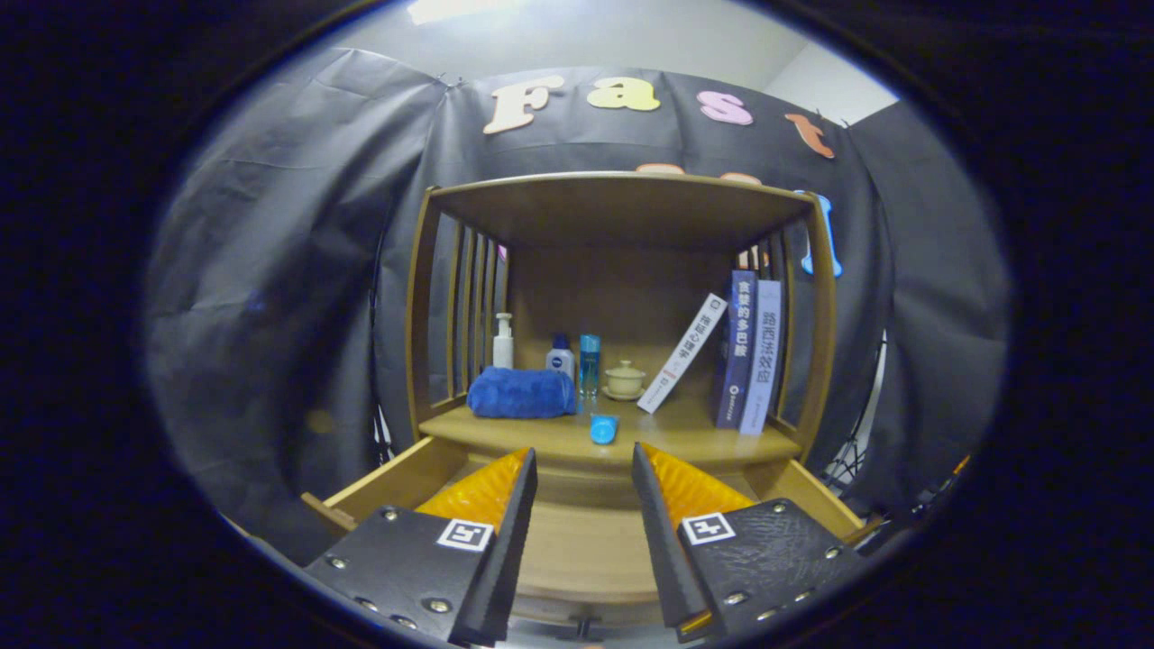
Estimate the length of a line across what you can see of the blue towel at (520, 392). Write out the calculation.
Real size ≈ 16.4 cm
Endpoints: (469, 392), (574, 392)
Size in pixels = 574 − 469 = 105 px
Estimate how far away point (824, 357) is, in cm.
27.1
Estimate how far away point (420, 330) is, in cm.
36.7
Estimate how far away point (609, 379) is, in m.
0.56
